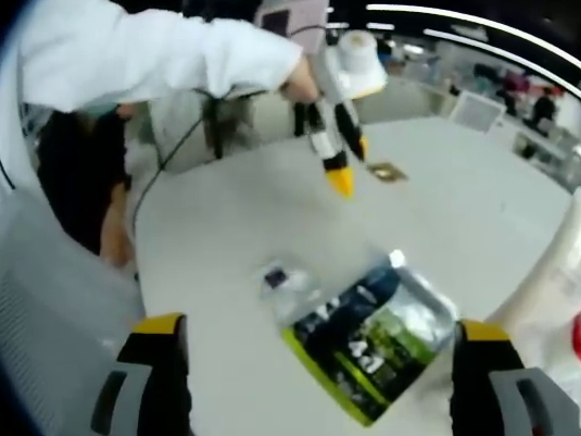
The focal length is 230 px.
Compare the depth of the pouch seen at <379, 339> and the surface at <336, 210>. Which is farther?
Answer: the surface at <336, 210>
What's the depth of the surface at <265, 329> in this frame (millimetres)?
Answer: 197mm
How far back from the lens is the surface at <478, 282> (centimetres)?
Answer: 21.1cm
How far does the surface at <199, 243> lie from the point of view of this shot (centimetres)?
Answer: 28.2cm
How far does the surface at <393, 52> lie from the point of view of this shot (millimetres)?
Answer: 2384mm
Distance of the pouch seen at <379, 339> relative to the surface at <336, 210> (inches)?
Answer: 7.5in
